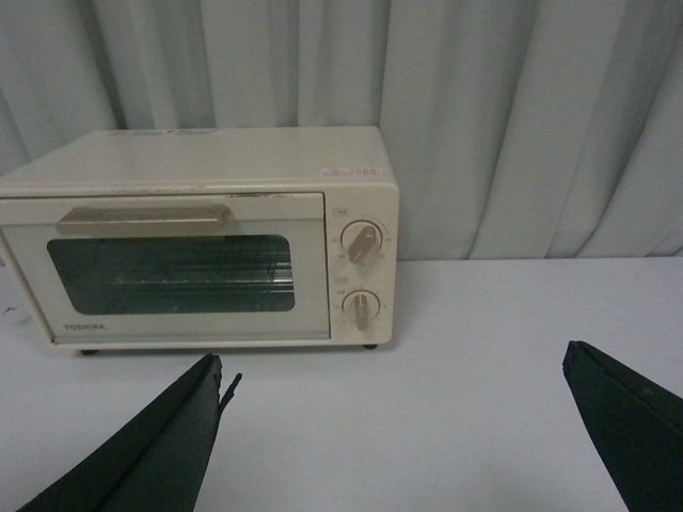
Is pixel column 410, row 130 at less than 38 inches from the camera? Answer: Yes
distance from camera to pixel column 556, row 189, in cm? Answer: I'd say 51.2 centimetres.
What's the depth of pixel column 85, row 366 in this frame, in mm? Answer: I'd estimate 440 millimetres.
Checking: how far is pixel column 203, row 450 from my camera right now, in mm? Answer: Pixel column 203, row 450 sits about 89 millimetres away.
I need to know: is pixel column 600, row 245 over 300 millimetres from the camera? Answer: Yes
